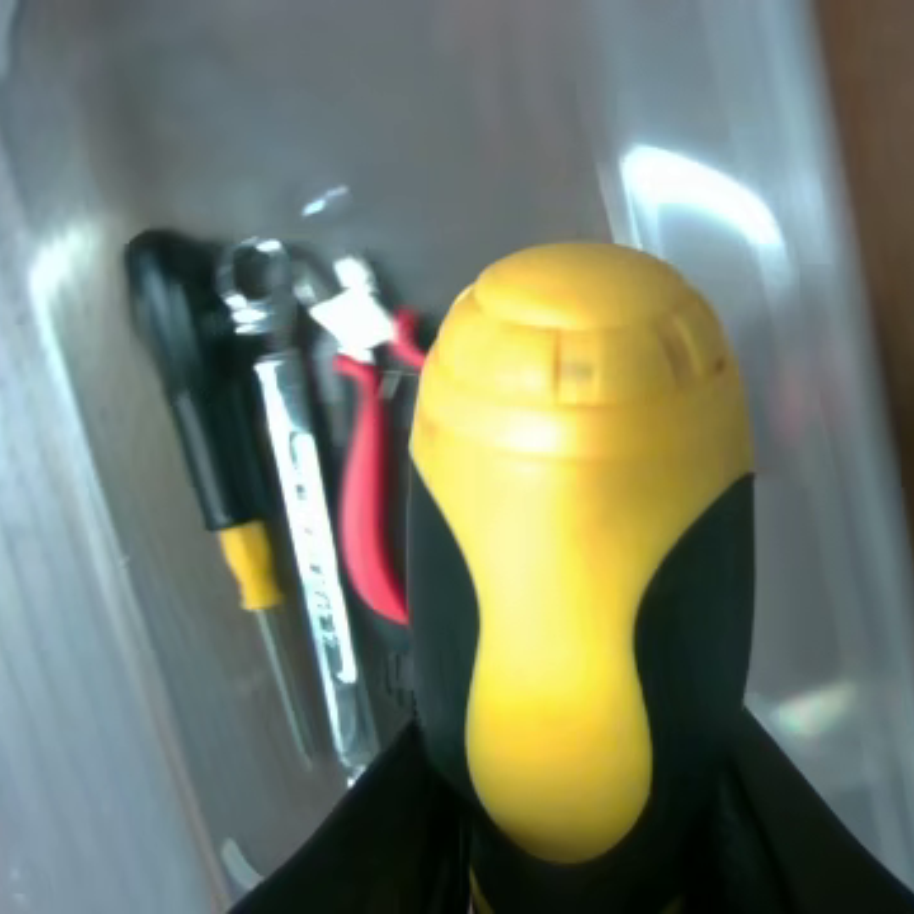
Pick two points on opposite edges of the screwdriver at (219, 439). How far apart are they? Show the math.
Real span ≈ 15.1 cm
Edges: (160, 233), (312, 763)
Span in pixels = √((312 - 160)² + (763 - 233)²) = 551 px
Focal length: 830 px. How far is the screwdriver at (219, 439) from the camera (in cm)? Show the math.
Depth = focal length · real span / span in pixels = 830 · 15.1 / 551 = 22.7 cm
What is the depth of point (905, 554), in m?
0.25
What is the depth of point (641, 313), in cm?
7.0
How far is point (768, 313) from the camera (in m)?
0.24
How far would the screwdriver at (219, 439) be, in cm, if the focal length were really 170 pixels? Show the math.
Depth = focal length · real span / span in pixels = 170 · 15.1 / 551 = 4.7 cm
